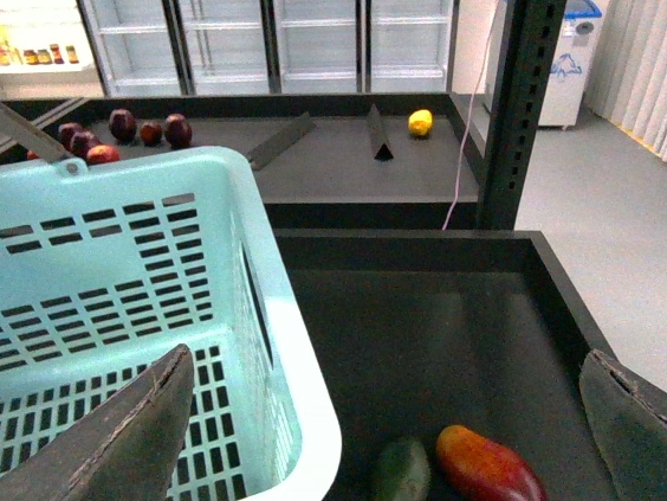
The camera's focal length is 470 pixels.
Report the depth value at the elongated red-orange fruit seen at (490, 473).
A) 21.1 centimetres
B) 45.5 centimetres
B

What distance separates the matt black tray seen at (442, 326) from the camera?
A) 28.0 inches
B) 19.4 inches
A

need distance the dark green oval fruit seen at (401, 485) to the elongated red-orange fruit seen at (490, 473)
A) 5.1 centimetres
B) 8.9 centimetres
B

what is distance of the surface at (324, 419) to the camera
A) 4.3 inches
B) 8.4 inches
B

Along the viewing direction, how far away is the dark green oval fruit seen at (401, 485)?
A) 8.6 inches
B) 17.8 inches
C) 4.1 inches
B

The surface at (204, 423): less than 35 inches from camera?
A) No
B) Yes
B

